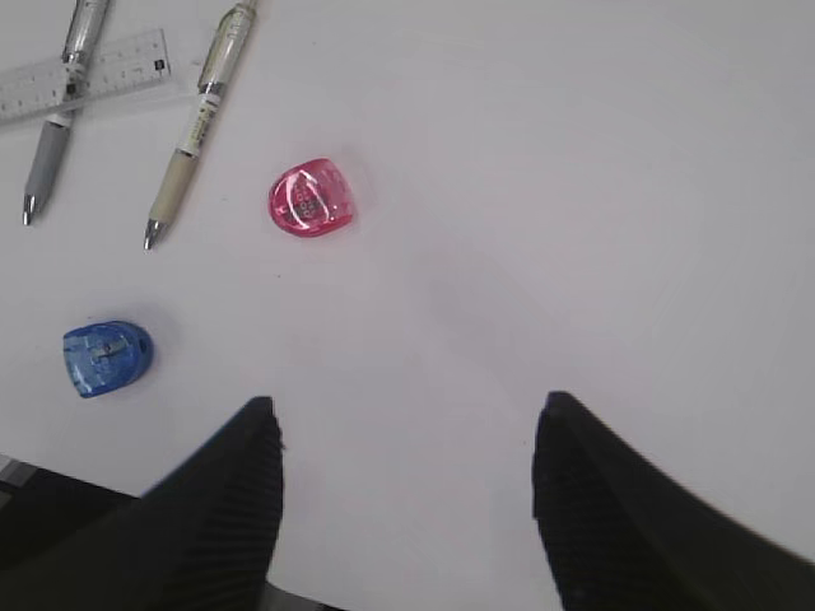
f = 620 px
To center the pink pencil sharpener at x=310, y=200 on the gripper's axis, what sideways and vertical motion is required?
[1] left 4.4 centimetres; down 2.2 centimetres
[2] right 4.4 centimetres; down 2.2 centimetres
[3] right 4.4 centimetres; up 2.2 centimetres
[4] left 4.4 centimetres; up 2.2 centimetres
[1] left 4.4 centimetres; down 2.2 centimetres
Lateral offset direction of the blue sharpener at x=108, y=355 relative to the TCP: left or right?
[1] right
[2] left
[2] left
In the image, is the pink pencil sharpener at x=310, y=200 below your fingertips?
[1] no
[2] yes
[1] no
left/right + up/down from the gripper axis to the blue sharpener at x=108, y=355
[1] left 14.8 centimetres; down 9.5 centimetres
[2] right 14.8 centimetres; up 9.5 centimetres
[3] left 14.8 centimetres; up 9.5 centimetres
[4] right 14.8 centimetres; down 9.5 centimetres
[1] left 14.8 centimetres; down 9.5 centimetres
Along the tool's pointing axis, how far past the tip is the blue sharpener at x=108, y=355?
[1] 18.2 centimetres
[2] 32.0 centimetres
[1] 18.2 centimetres
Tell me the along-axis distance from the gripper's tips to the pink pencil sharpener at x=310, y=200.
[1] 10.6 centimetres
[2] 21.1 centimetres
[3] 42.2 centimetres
[2] 21.1 centimetres
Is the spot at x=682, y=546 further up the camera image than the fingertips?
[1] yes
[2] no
[2] no
